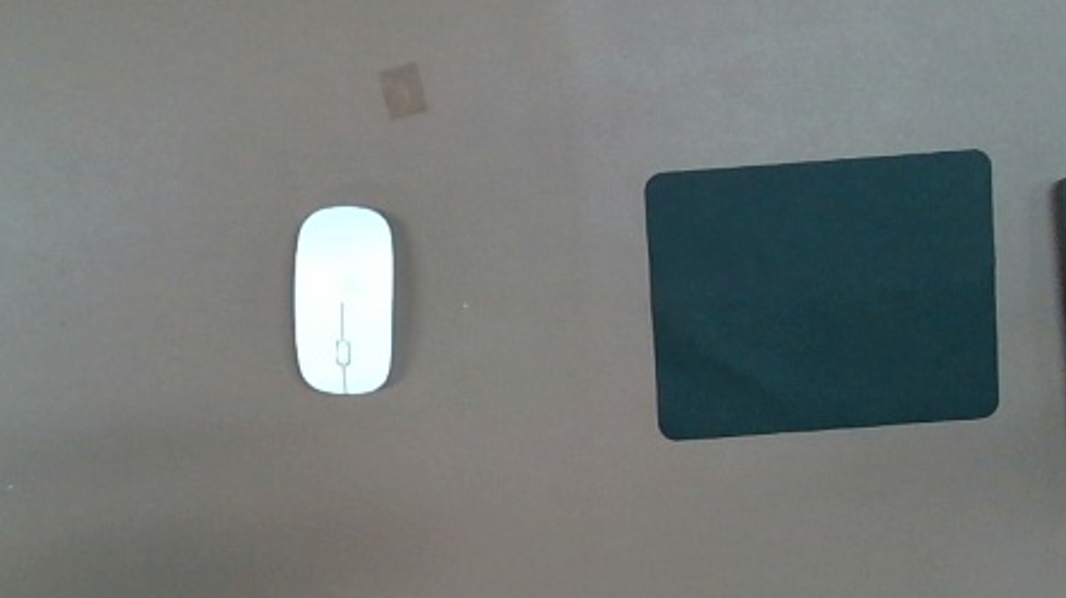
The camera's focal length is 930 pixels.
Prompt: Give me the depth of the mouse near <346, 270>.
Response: 0.552m

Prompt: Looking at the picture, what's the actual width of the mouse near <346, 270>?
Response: 0.059m

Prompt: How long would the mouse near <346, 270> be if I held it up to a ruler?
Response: 0.112m

